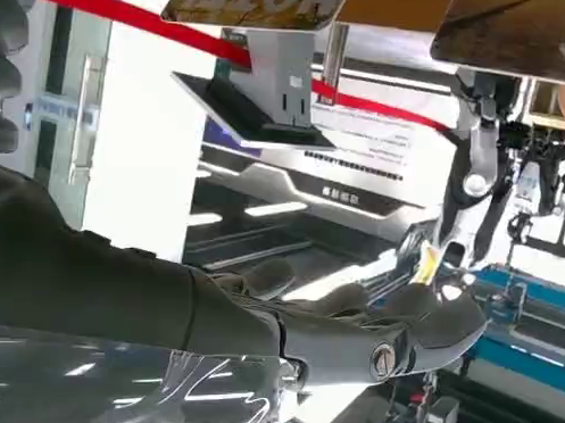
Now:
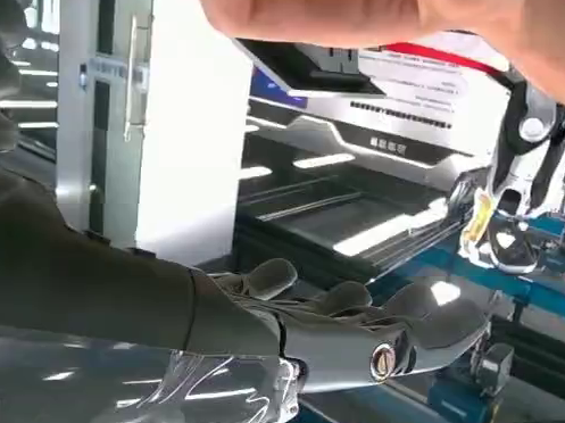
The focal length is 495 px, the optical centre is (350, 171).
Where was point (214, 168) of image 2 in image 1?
[161, 214]
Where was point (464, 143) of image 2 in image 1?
[415, 196]
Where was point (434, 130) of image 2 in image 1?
[387, 181]
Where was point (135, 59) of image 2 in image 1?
[86, 101]
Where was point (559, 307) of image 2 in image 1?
[506, 360]
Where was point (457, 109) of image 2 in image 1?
[409, 162]
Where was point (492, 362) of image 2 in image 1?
[438, 416]
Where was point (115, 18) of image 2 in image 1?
[67, 62]
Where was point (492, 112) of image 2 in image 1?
[441, 166]
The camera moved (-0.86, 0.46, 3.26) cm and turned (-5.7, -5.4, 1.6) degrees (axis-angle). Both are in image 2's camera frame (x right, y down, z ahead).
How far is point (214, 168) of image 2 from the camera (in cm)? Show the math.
In image 1: (161, 214)
Lens distortion: small
Without the rotation = (161, 214) rotated by (5.7, 5.4, -1.6) degrees = (214, 169)
Shift in y = 169 − 168 = 1 px, too small to triangulate
Depth by eye ≈ 385.1 cm
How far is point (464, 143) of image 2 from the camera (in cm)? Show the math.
In image 1: (415, 196)
Lens distortion: small
Without the rotation = (415, 196) rotated by (5.7, 5.4, -1.6) degrees = (463, 144)
Shift in x = 463 − 464 = -1 px, too small to triangulate
Depth by eye ≈ 773.3 cm
